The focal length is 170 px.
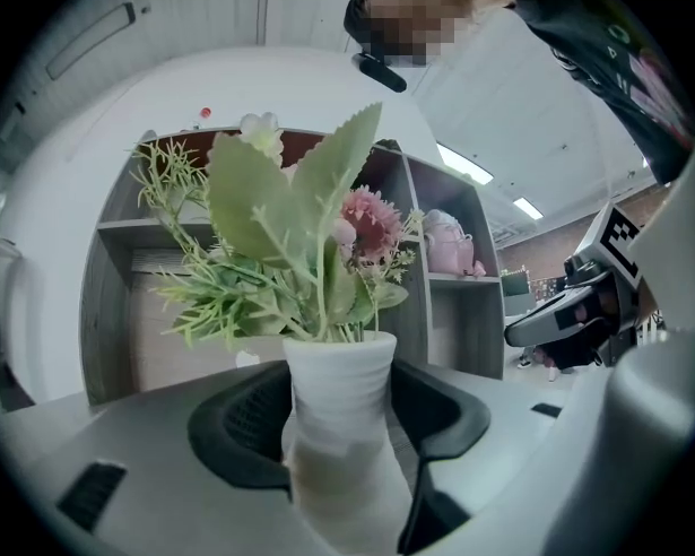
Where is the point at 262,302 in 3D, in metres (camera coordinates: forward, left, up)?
(0.080, 0.042, -0.012)

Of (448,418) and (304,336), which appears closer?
(448,418)

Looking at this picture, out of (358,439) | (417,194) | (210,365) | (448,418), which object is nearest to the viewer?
(448,418)

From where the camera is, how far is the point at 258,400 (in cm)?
5.7

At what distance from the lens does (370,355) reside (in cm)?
7.0

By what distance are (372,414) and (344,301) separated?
6.2 cm

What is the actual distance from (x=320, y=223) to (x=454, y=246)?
34.8 cm

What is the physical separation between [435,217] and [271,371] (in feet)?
1.367

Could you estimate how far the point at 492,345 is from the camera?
13.52 inches

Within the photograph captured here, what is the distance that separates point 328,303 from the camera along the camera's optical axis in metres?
0.077

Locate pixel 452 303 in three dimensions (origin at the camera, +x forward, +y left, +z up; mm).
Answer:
(440, -300, -72)

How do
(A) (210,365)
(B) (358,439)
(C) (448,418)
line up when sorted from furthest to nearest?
(A) (210,365)
(B) (358,439)
(C) (448,418)

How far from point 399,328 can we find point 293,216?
30.0 cm

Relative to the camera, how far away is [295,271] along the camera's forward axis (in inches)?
2.93

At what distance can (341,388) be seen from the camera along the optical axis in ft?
0.222

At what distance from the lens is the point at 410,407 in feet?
0.223

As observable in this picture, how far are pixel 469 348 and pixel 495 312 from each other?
0.129m

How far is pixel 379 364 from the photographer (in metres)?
0.072

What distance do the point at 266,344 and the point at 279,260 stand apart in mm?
282

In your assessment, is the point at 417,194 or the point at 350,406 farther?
the point at 417,194

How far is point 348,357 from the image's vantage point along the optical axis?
0.067 m

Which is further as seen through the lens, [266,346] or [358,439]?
[266,346]

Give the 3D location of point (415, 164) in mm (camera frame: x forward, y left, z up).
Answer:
(336, -156, 261)
